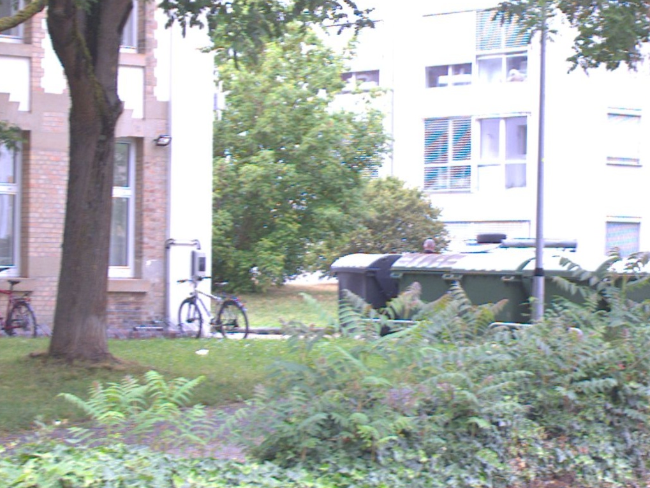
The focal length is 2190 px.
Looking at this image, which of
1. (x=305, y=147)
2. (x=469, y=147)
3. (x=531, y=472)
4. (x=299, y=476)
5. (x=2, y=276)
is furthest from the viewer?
(x=469, y=147)

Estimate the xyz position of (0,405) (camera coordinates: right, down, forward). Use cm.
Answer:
(-234, 116, 1574)

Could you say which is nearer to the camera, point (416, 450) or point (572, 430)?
point (416, 450)

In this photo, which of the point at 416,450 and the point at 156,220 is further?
the point at 156,220

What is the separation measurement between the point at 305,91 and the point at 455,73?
14946mm

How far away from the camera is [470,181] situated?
6485cm

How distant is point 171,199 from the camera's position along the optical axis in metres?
35.7

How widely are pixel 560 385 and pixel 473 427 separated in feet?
5.71

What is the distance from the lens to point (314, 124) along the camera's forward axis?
2051 inches

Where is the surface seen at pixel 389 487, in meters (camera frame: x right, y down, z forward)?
(0.31, 1.17, 10.63)

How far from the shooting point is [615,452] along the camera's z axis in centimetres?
1303

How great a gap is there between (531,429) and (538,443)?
7.8 inches

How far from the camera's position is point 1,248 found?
34.0m

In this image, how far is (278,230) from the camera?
53561 mm

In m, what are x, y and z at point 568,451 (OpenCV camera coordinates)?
(1.41, 1.19, 12.64)

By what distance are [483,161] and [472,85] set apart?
237 centimetres

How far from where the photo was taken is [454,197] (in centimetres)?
6533

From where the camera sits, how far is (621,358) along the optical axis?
13.7 metres

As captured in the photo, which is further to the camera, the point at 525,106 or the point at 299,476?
the point at 525,106

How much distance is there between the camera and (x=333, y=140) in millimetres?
51107

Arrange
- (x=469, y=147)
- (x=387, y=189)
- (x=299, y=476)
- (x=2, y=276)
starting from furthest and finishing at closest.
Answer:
(x=469, y=147) > (x=387, y=189) > (x=2, y=276) > (x=299, y=476)

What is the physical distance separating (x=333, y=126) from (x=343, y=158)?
78cm

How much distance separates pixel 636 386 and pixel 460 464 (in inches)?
103
